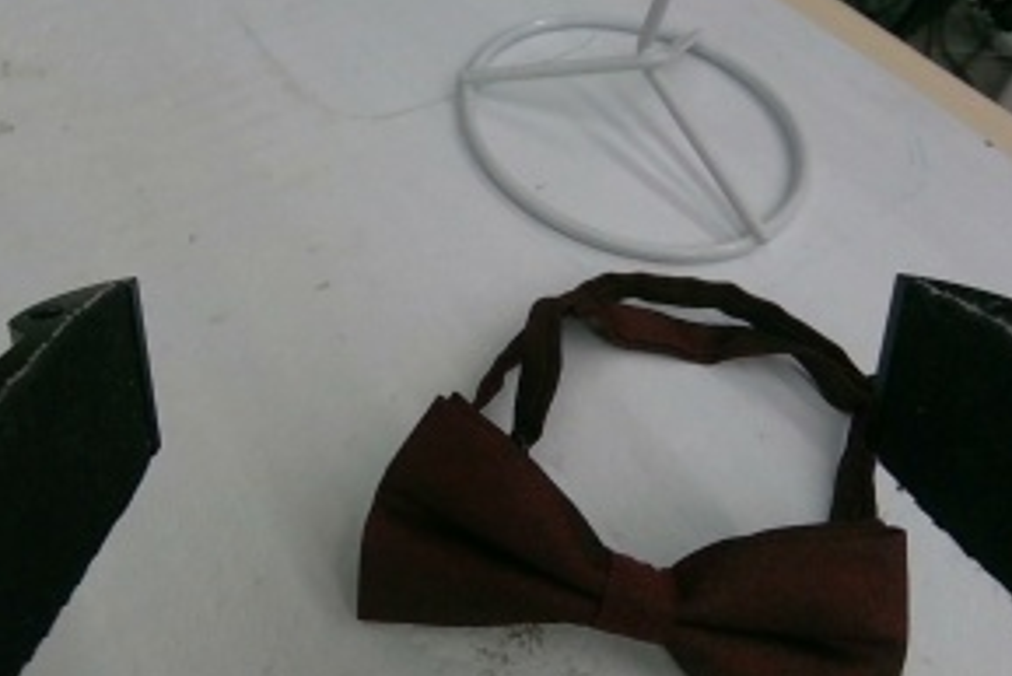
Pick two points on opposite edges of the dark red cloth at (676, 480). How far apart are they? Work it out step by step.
True size ≈ 10.8 cm
Endpoints: (421, 424), (899, 530)
Apparent size = √((899 - 421)² + (530 - 424)²) = 490 px
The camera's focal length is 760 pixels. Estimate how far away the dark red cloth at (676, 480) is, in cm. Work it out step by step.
Depth = focal length · true size / apparent size = 760 · 10.8 / 490 = 16.8 cm
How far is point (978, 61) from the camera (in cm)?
157.1
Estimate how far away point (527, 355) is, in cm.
21.2
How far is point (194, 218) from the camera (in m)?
0.245
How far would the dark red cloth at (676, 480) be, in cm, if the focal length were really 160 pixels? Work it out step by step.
Depth = focal length · true size / apparent size = 160 · 10.8 / 490 = 3.5 cm
